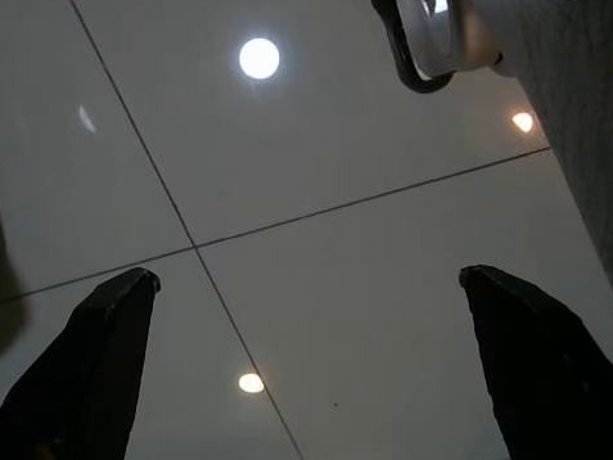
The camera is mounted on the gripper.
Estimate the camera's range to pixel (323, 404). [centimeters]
83.2
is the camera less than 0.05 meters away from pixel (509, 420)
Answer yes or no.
no
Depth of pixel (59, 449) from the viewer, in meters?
0.064
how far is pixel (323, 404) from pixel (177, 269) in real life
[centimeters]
32.6
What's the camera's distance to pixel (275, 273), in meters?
0.699
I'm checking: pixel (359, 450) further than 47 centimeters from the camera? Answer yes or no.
yes
